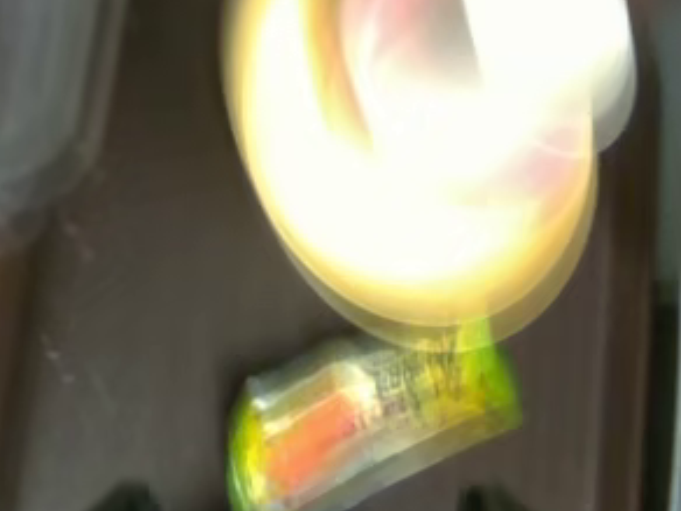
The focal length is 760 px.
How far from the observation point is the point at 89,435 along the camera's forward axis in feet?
0.853

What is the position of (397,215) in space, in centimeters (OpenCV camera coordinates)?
(2.4, -1.7, 32.7)

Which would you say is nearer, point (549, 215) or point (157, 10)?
point (157, 10)

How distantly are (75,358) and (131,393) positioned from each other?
0.024m

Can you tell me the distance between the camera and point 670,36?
0.404 meters

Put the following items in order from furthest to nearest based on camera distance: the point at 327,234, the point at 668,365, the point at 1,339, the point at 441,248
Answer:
1. the point at 668,365
2. the point at 441,248
3. the point at 327,234
4. the point at 1,339

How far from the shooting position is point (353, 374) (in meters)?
0.307

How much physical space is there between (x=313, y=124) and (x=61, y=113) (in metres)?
0.098

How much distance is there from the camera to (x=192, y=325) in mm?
281

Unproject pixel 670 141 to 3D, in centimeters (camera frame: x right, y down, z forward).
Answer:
(16.8, -5.8, 39.4)

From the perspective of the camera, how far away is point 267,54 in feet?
0.957

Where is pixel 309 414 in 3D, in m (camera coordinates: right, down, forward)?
(-0.013, 0.061, 0.294)

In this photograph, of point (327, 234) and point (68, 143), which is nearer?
point (68, 143)

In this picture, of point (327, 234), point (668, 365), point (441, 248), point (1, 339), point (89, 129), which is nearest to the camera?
point (1, 339)

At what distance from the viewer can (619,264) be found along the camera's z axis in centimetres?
39.3

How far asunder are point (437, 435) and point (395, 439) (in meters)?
0.024

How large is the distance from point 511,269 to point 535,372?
5.7 cm

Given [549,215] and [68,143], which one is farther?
[549,215]

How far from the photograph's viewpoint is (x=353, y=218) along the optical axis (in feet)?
1.035

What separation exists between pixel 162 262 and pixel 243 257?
0.106 feet

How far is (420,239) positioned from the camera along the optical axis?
33.2 centimetres

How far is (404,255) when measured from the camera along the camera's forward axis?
1.071 ft

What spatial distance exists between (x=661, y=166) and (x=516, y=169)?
133mm
